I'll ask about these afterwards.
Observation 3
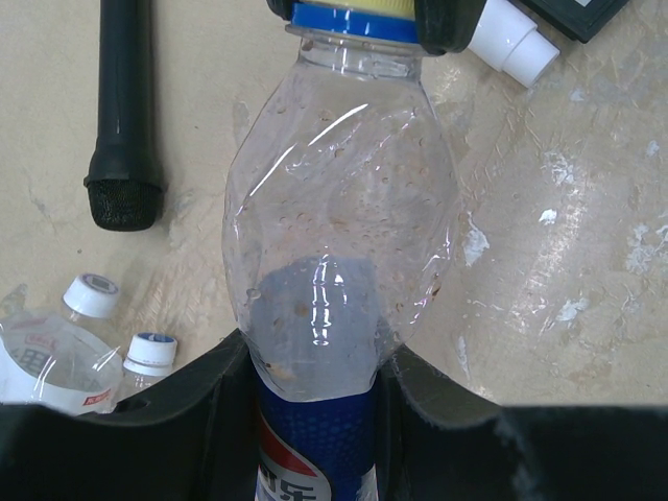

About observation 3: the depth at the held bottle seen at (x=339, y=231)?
Approx. 8.4cm
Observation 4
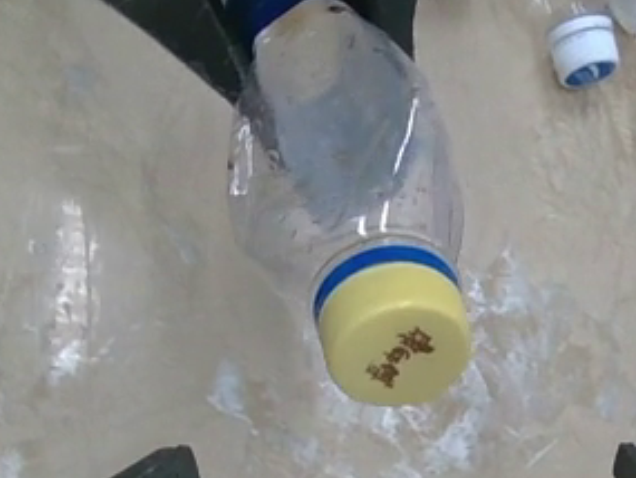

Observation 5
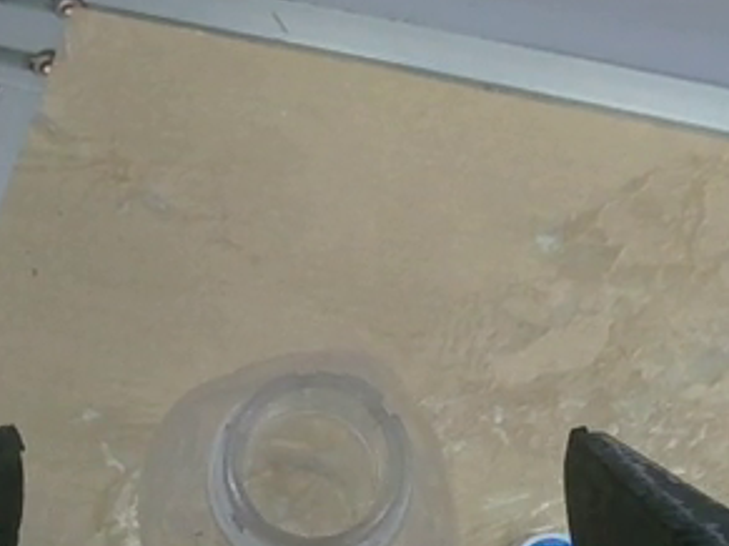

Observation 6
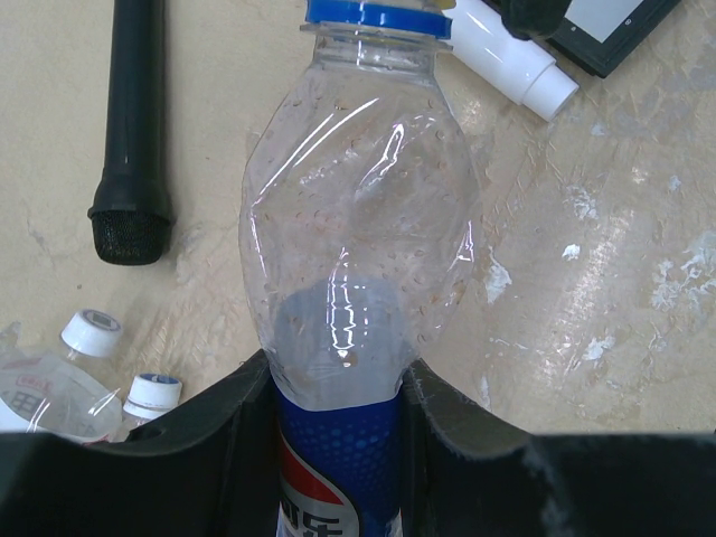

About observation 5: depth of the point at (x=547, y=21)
Approx. 40.3cm
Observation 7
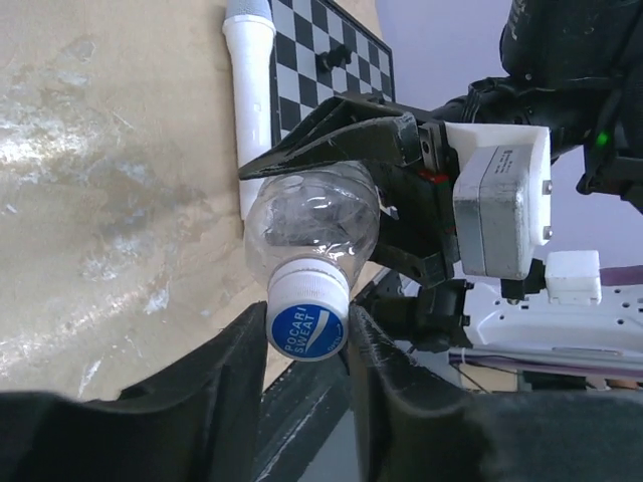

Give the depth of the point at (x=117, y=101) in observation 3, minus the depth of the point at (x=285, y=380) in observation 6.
18.9cm
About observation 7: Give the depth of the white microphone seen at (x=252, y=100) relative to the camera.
Approx. 36.6cm
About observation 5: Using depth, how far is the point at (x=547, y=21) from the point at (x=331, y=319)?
Approx. 15.4cm
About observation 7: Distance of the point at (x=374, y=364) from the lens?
Approx. 8.7cm
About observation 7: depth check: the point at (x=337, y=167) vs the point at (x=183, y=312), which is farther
The point at (x=183, y=312)
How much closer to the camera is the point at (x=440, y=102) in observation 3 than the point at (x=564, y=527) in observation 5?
7.0cm
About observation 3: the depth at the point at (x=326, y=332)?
Approx. 8.8cm
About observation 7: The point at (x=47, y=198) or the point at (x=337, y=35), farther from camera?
The point at (x=337, y=35)
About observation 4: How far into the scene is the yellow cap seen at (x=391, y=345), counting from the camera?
Approx. 16.9cm
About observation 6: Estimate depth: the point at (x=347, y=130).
Approx. 8.2cm
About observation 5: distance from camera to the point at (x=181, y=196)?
Approx. 37.7cm
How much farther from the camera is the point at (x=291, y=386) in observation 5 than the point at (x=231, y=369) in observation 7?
26.3cm
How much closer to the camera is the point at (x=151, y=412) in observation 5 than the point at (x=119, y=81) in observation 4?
8.3cm
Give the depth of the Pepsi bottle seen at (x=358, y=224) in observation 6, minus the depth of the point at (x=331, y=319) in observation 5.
-27.6cm
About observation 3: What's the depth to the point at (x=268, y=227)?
Approx. 8.2cm
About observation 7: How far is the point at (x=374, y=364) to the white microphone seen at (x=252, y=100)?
Approx. 33.2cm
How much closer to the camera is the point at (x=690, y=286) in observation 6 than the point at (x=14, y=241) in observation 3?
9.0cm
